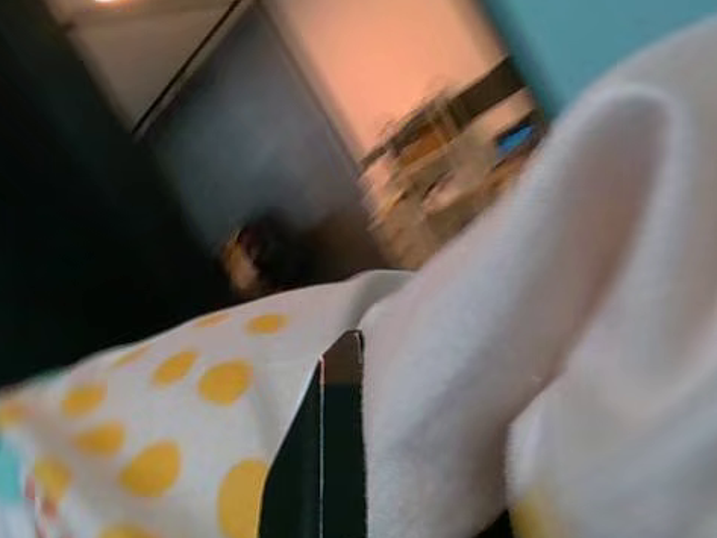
Depth ordering question: point [43, 431] in front of point [447, 502] relative to the camera? Yes or no? Answer: No
Work out how far point [355, 338] is from the camera's viewpoint. No need to be exact. Tell me briefly. Answer: Roughly 4 inches from the viewpoint.
So how far is point [134, 500] from point [270, 522]? No need to be exact. Tell me briefly. Answer: Close to 2 inches.
From this vantage point, how far off is point [270, 522]? No need to be exact. Tell me briefly. Answer: It's 3 inches away.
What's farther from the viewpoint: point [79, 385] or point [134, 500]? Tell me briefly. Answer: It would be point [79, 385].
